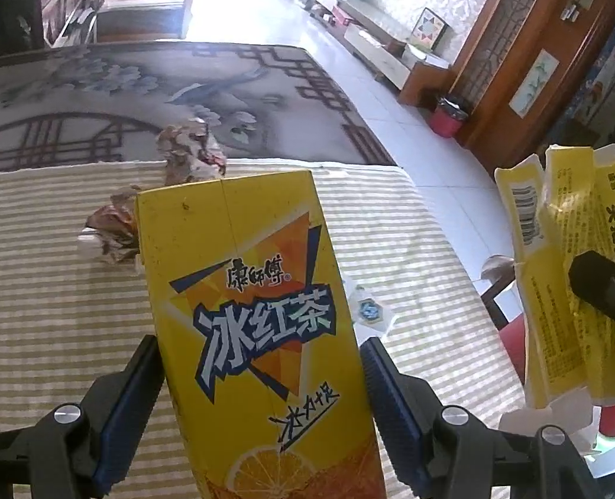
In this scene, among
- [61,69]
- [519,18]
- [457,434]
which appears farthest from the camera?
[519,18]

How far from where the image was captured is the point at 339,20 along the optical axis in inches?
112.26

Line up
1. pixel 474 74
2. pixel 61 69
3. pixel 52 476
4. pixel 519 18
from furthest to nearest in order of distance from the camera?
pixel 474 74
pixel 519 18
pixel 61 69
pixel 52 476

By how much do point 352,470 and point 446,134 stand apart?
255.6 centimetres

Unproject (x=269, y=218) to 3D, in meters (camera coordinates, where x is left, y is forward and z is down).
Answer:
(0.011, 0.103, -0.009)

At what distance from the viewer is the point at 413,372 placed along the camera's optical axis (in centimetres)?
29.5

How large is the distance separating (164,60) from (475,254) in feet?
5.271

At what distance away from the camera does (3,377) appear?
179mm

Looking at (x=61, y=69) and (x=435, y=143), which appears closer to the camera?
(x=61, y=69)

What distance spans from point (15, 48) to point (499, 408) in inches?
39.34

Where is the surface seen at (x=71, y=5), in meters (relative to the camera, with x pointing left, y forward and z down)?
(0.900, 0.974, -0.997)

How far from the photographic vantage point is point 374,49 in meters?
2.520

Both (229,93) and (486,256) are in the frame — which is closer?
(229,93)

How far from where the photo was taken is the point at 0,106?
1.082 feet

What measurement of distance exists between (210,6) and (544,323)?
11.842 feet

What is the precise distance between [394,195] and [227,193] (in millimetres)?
360

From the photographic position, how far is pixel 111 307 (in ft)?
0.799

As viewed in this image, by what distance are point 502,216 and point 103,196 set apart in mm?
2180

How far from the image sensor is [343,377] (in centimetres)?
10.1

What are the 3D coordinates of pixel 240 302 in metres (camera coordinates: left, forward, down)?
(0.018, 0.096, 0.014)

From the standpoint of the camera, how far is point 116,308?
245 millimetres

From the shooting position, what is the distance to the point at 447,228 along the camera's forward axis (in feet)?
5.578

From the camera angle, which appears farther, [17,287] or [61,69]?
[61,69]
